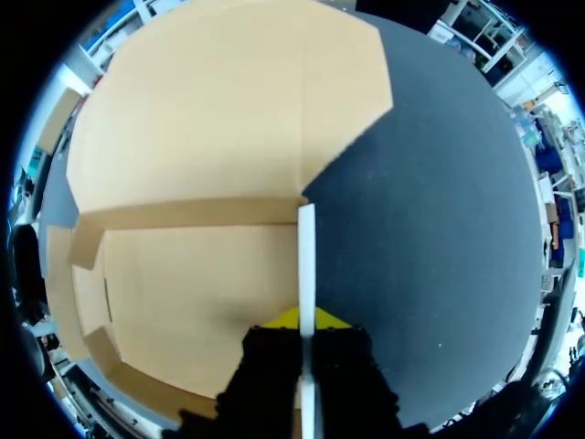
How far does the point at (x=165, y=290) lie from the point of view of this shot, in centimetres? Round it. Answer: Close to 10 centimetres.
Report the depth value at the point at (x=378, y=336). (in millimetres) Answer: The point at (x=378, y=336) sits about 110 millimetres away.
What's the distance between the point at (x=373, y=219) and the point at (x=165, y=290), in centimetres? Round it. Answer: Around 15 centimetres.
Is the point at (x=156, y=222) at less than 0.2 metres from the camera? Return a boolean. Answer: True
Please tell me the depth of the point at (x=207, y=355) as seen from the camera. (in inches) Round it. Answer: It's about 4 inches away.
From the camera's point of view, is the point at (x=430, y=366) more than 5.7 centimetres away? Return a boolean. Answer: True
